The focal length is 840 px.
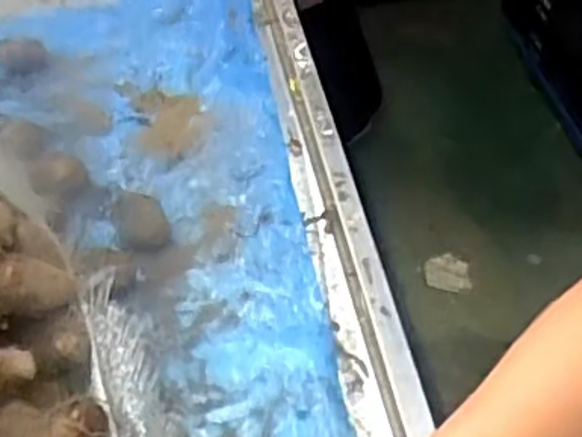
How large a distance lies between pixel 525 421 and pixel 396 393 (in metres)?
0.220

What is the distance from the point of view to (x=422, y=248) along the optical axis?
1.660 metres

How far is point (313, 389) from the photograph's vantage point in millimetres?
605

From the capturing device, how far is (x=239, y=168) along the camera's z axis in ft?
2.392

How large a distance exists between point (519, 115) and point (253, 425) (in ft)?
4.408

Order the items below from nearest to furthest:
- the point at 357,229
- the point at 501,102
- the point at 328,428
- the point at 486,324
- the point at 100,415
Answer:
the point at 100,415 < the point at 328,428 < the point at 357,229 < the point at 486,324 < the point at 501,102

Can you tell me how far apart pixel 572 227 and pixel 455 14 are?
0.559 meters

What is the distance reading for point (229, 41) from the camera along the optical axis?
2.707 feet

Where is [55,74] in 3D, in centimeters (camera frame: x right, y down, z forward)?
(-22.7, -13.8, 80.5)

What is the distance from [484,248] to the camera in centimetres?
167.4

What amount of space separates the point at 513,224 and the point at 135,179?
1.137 m

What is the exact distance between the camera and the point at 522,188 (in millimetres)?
1732

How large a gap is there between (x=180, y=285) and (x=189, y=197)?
0.084 metres

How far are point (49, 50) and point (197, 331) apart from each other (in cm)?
34.5

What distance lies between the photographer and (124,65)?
0.819 meters

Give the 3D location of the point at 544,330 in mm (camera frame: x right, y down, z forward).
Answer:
(123, 54, 405)

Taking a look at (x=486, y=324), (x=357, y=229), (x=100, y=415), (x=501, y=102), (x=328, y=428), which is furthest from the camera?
(x=501, y=102)

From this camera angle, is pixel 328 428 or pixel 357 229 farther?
pixel 357 229

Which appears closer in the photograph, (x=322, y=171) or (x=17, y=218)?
(x=17, y=218)

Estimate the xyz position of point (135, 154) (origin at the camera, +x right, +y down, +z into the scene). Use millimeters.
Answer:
(-140, -57, 750)

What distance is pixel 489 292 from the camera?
5.254 ft

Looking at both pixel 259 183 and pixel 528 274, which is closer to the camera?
pixel 259 183

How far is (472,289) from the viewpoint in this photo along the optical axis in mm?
1595
